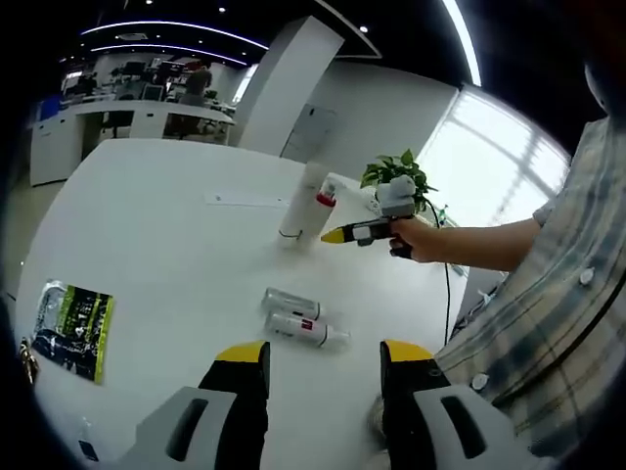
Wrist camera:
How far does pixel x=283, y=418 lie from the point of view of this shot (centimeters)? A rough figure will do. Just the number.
17
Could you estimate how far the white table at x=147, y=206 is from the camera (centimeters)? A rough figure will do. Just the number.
31
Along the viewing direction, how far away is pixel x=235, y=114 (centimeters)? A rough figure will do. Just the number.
229
